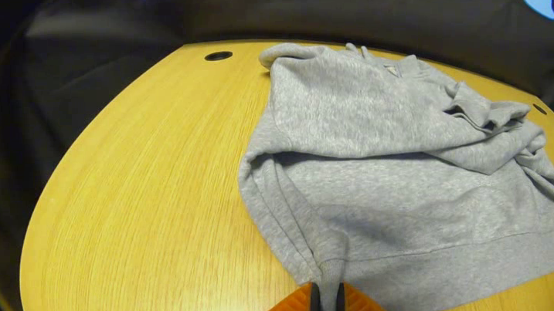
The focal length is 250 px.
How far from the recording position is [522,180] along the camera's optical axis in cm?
15.8

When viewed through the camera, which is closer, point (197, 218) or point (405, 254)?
point (405, 254)

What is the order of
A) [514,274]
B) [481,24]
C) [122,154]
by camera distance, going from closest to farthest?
1. [514,274]
2. [122,154]
3. [481,24]

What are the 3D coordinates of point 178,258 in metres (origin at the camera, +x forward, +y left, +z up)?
(0.143, 0.069, -0.074)

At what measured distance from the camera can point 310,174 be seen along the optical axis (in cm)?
18.8

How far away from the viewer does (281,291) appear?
0.419ft

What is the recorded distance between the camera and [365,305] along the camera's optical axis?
9.3cm

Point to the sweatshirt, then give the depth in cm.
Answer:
(393, 198), 16.6 cm

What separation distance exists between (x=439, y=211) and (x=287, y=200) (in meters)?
0.114

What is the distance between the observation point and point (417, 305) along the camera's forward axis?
10.4 centimetres

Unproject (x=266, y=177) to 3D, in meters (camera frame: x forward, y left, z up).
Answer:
(0.178, 0.008, -0.018)

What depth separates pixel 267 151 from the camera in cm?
18.6

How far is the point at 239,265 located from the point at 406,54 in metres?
0.585

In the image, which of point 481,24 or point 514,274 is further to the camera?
point 481,24

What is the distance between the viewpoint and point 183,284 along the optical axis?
5.10 inches

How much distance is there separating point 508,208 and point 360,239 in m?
0.146

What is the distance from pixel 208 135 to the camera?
24.1 centimetres

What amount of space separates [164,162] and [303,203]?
0.136m
